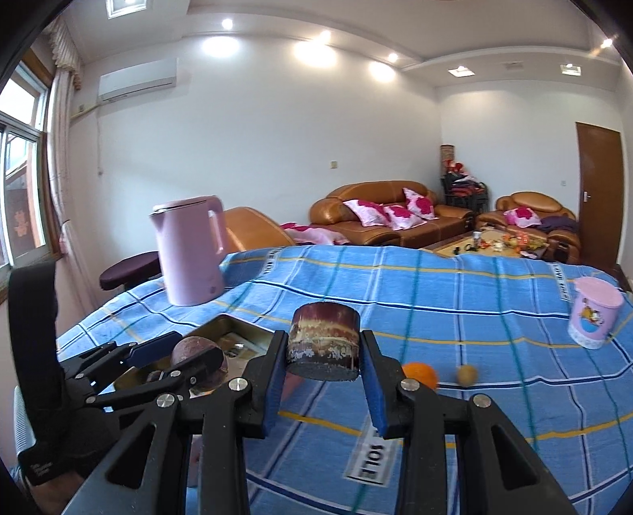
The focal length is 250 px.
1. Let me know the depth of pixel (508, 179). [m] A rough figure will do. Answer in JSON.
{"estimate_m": 2.88}
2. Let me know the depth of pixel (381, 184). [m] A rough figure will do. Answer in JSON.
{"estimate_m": 2.90}
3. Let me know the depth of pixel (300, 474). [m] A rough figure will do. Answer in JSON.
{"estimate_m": 0.14}
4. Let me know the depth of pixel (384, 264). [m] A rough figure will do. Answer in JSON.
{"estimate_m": 0.44}
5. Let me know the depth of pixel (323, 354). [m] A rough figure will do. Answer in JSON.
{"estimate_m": 0.09}
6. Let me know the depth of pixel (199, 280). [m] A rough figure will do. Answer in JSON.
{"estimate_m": 0.46}
